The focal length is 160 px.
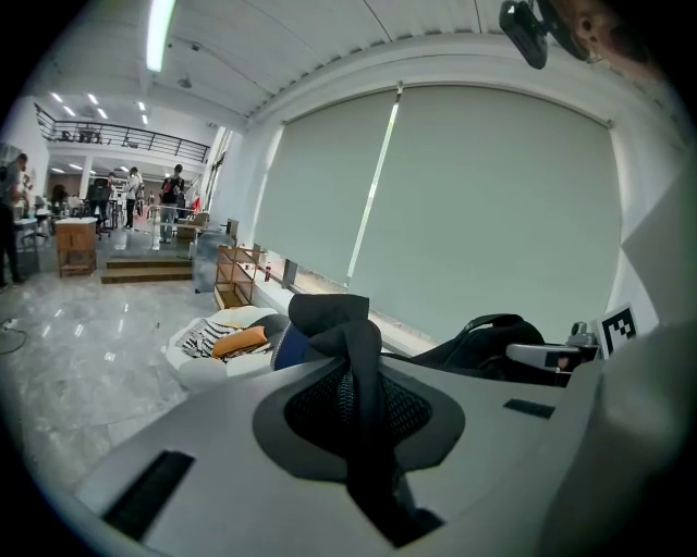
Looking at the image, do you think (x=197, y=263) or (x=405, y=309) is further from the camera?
(x=197, y=263)

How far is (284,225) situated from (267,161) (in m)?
1.156

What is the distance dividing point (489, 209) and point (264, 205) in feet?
7.726

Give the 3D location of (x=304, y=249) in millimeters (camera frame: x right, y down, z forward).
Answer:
(-413, -255, 1505)

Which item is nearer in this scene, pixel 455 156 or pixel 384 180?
pixel 455 156

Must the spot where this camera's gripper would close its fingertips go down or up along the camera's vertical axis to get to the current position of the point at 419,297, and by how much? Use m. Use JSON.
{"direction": "down", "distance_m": 0.075}

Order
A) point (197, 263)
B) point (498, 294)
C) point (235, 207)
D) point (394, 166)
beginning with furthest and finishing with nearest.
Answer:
point (235, 207) > point (197, 263) > point (394, 166) > point (498, 294)

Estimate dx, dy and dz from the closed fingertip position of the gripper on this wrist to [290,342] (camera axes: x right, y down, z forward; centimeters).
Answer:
(-22.0, 18.7, 44.9)

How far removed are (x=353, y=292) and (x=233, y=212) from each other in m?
2.281

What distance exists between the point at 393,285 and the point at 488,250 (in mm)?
600

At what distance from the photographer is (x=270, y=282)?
6.007ft

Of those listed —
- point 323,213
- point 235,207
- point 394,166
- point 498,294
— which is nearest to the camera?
point 498,294

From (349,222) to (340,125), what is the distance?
41.23 inches

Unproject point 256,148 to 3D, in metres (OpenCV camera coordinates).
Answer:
(-1.309, -1.836, 1.807)

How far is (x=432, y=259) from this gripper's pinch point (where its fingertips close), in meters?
0.953

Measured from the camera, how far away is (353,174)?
1193 millimetres

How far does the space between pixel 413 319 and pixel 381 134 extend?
1.401 meters

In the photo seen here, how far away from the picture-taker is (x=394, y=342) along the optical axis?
1220mm

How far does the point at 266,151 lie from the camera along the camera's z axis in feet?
5.944

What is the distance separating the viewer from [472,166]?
73.9 cm

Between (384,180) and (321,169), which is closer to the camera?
(384,180)

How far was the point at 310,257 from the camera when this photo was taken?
1.457m

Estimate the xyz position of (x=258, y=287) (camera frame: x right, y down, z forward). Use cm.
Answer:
(-96.1, 11.9, 163.3)

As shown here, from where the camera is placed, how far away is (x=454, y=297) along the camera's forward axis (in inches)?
33.26

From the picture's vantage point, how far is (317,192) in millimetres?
1405

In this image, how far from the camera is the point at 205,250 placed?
65.25 inches

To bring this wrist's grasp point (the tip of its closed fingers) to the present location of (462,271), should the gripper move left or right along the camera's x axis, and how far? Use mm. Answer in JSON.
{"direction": "right", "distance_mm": 634}
